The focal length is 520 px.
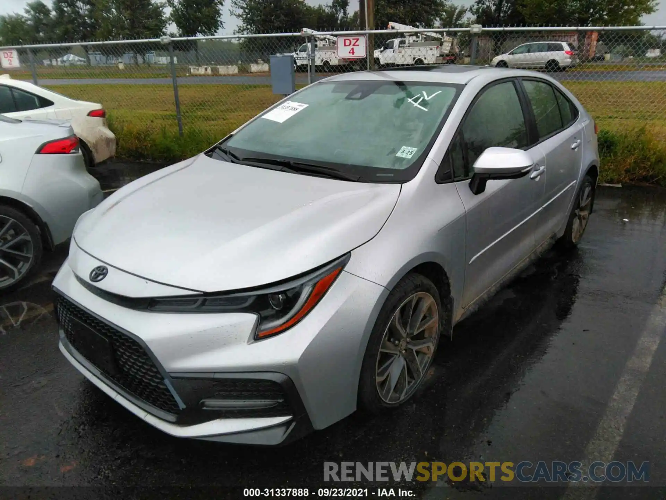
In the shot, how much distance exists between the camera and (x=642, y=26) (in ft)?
21.2

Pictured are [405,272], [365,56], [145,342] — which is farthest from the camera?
[365,56]

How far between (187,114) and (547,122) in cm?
658

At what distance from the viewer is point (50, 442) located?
8.13 ft

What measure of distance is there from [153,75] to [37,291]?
594 cm

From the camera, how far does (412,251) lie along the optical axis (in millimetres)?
2441

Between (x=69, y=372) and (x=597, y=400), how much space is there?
2976mm

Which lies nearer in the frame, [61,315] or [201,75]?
[61,315]

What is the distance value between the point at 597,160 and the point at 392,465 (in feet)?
12.2

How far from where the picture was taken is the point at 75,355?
2.50m

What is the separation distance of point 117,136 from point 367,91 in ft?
22.4

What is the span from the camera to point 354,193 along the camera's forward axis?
2.61 m

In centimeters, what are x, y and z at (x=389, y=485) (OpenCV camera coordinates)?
(25, 102, 225)

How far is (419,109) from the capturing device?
10.2 ft

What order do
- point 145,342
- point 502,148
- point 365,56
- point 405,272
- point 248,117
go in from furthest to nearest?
point 248,117
point 365,56
point 502,148
point 405,272
point 145,342

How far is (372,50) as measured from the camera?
8.38 m

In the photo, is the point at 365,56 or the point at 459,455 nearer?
the point at 459,455

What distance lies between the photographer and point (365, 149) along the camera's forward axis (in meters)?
2.99

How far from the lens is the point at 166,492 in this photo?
2189mm

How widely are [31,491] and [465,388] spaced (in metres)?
2.14

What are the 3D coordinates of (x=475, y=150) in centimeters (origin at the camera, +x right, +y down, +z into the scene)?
(85, -60, 310)

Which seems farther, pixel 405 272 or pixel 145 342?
pixel 405 272

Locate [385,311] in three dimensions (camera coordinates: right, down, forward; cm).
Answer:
(24, 28, 232)
